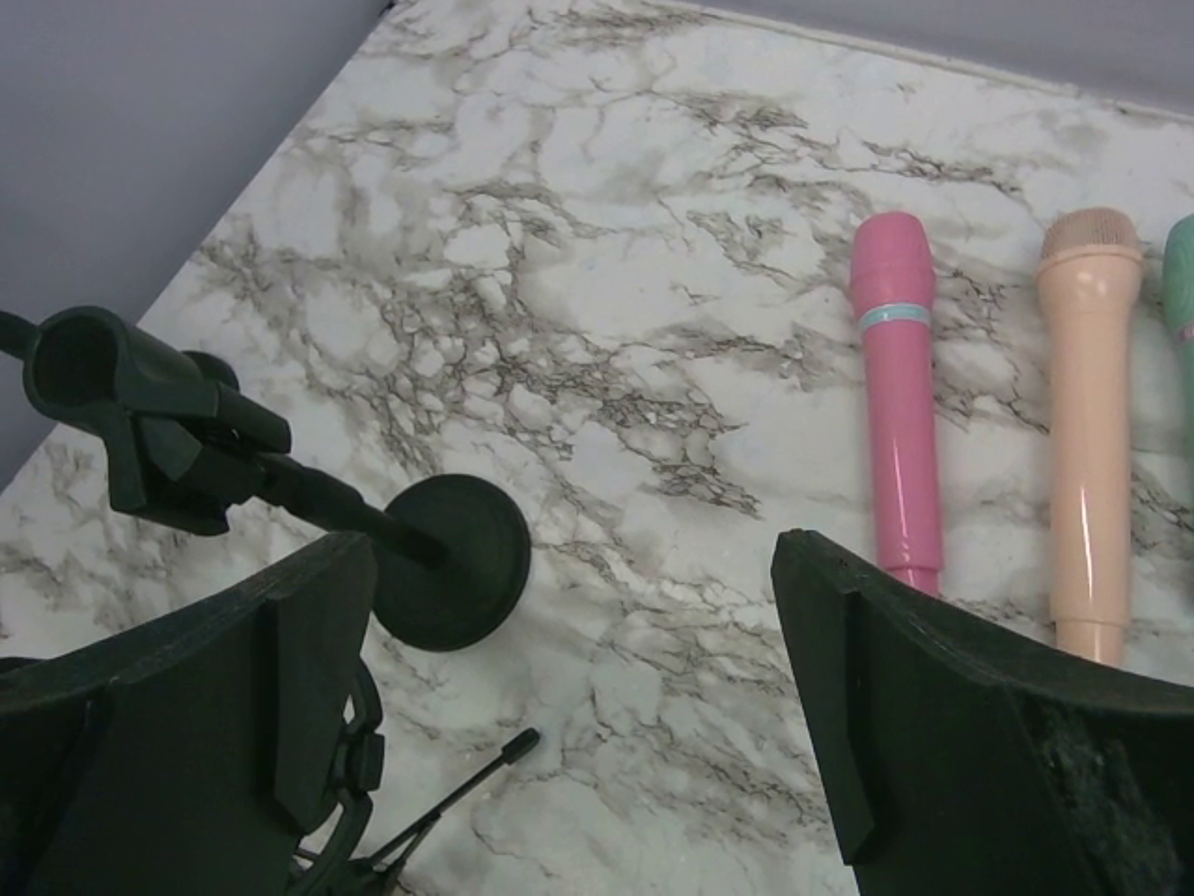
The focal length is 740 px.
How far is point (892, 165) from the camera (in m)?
0.467
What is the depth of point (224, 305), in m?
0.606
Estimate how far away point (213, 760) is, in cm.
8.6
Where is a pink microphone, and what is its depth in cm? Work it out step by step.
Position in the image: (892, 280)
Edge pixels: (868, 405), (933, 403)
Size in the image = √((933 - 868)² + (405 - 403)²) = 65 px
Physical size ≈ 3.2 cm
Distance from the camera = focal length × physical size / size in the image = 740 × 3.2 / 65 = 36.4 cm
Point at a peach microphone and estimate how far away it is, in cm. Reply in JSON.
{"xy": [1088, 275], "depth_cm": 36.2}
